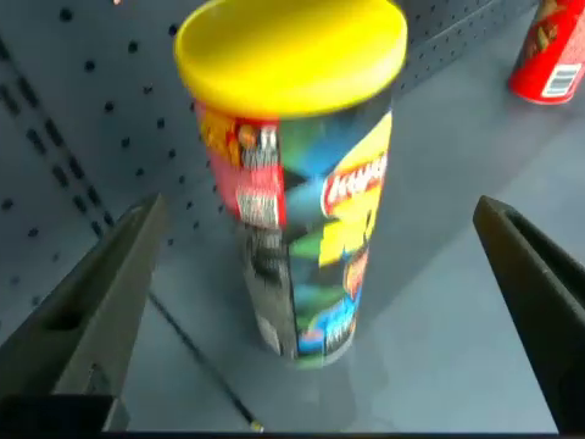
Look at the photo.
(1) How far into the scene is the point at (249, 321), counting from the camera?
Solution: 282 millimeters
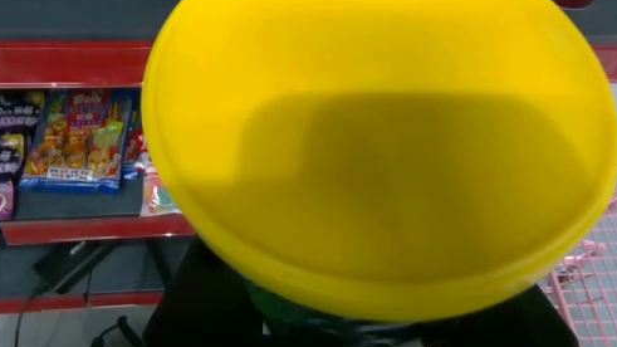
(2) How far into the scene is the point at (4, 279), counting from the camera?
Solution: 1000 millimeters
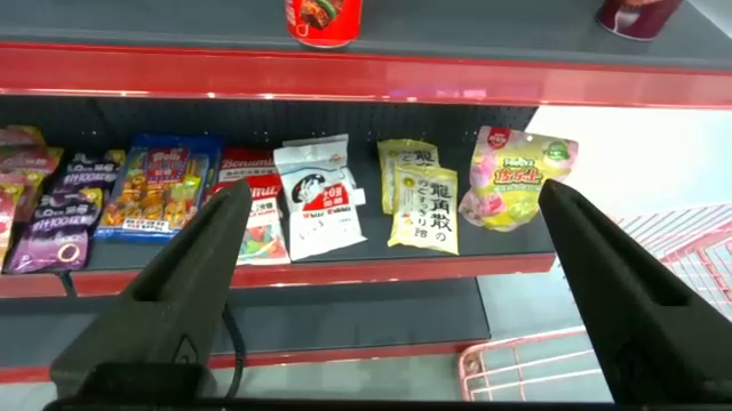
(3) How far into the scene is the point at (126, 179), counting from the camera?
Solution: 684 millimeters
